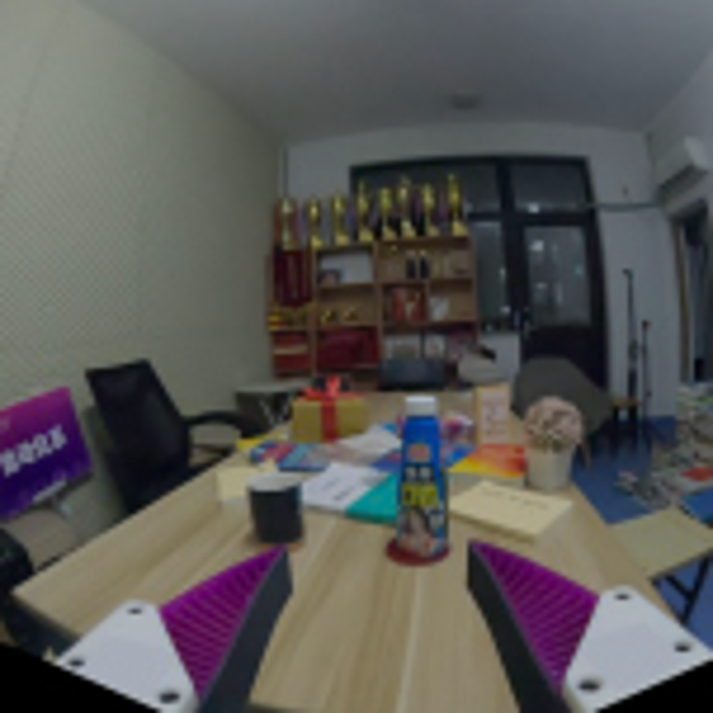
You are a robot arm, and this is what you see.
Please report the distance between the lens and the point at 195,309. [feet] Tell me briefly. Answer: Somewhere near 8.8 ft.
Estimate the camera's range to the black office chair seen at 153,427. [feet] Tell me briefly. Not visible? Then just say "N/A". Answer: 5.6 ft from the camera.
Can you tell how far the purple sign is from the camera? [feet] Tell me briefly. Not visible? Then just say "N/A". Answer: Depth: 4.3 ft.
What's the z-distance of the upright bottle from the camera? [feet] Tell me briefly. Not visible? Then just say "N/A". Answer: Somewhere near 1.6 ft.
